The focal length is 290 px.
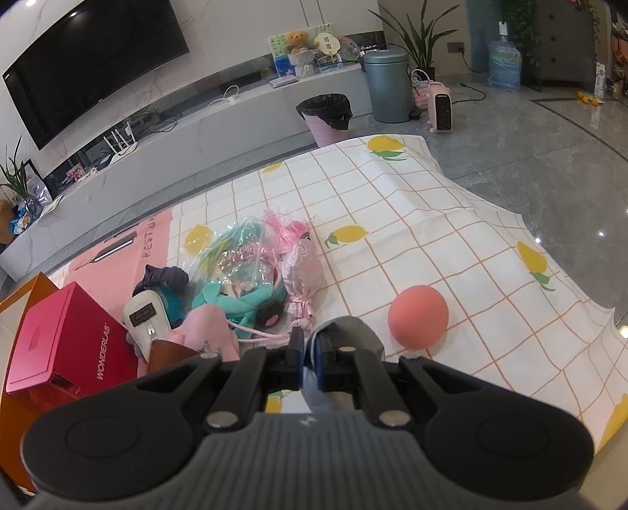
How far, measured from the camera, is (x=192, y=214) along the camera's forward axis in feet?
1.47

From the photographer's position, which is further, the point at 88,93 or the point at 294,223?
the point at 88,93

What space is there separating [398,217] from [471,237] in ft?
0.28

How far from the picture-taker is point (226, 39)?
4.105ft

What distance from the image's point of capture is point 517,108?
4.361 ft

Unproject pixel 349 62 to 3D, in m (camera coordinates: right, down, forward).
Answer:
(0.227, -1.157, 1.402)

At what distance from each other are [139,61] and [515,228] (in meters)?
1.78

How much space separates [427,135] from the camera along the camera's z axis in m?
1.24

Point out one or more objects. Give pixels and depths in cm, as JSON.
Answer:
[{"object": "coral ball", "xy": [418, 317], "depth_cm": 21.1}, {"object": "pink satin drawstring bag", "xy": [302, 274], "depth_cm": 25.7}, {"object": "lemon-print checked mat", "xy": [412, 219], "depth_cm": 31.1}]

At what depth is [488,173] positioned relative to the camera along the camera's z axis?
0.97m

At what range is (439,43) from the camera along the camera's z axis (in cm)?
149.5

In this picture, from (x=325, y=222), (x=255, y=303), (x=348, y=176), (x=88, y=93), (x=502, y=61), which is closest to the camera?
(x=255, y=303)

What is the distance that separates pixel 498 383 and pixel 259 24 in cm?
183.8

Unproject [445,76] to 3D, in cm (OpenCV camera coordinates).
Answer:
(101.2, -139.1, 169.4)

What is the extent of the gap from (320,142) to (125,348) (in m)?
1.26

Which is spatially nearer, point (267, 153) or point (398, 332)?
point (398, 332)

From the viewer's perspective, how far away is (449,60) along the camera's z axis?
160.0 centimetres

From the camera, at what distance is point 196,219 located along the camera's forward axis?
43.7 centimetres
